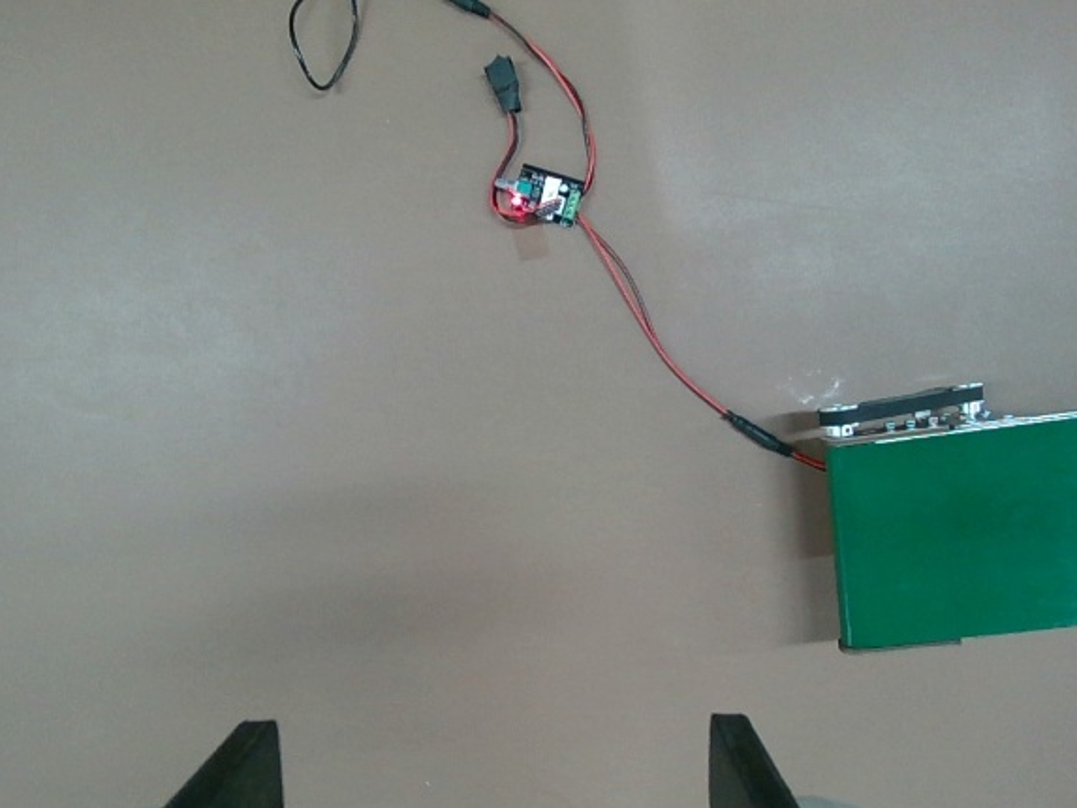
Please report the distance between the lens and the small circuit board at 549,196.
0.542 m

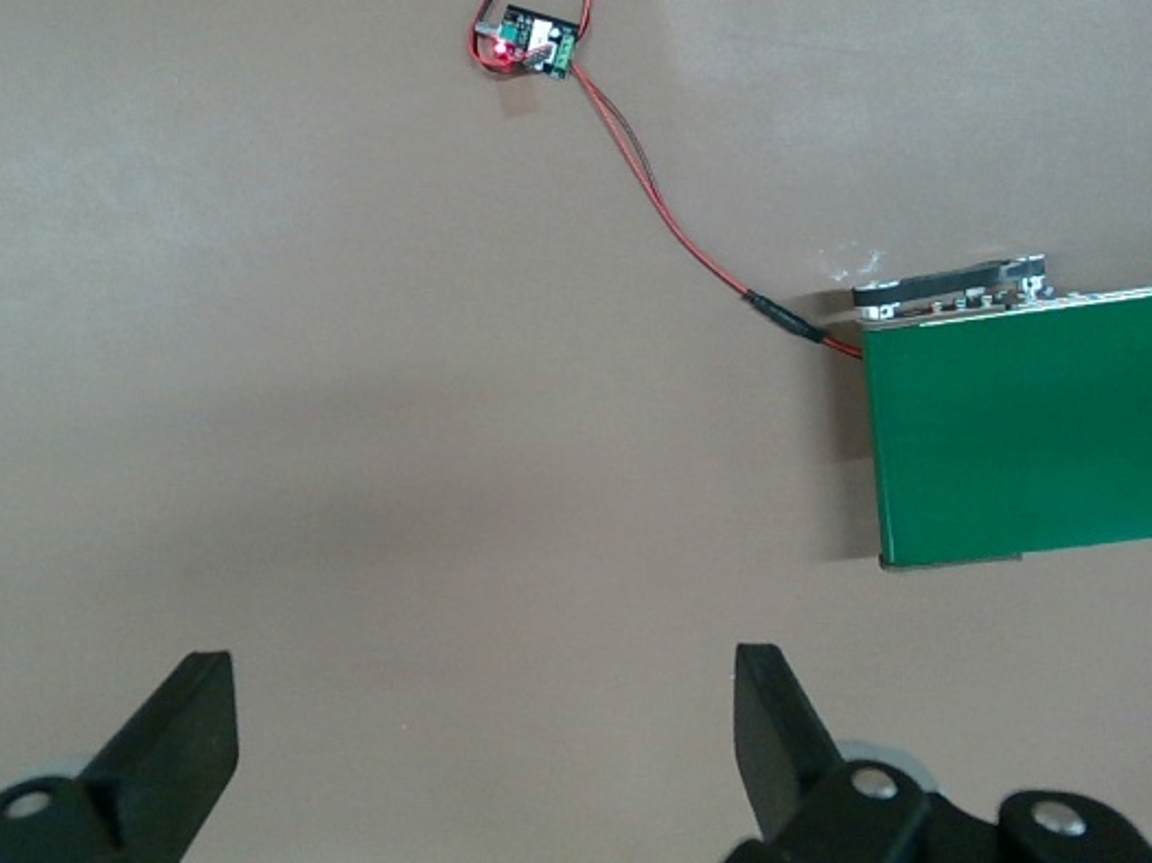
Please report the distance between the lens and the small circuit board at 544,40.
0.543 m

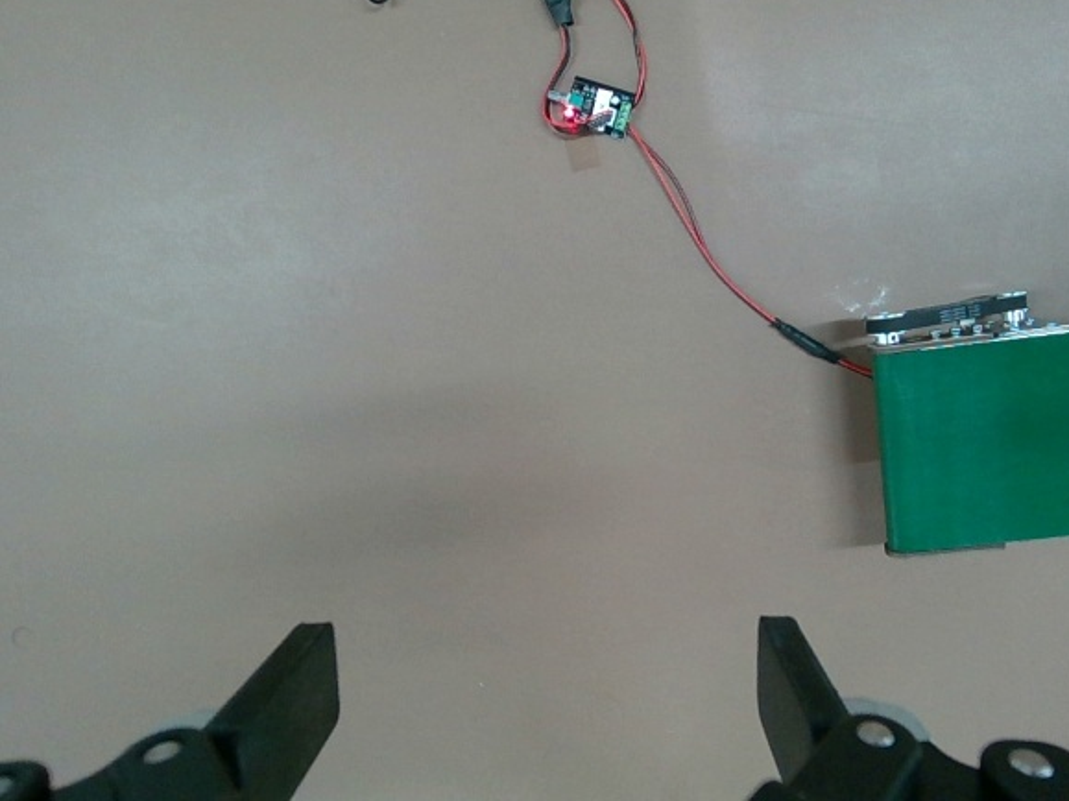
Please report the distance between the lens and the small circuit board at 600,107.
0.543 m

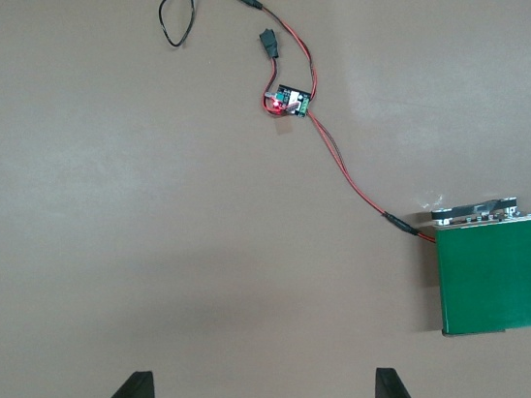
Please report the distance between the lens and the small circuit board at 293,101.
0.542 m

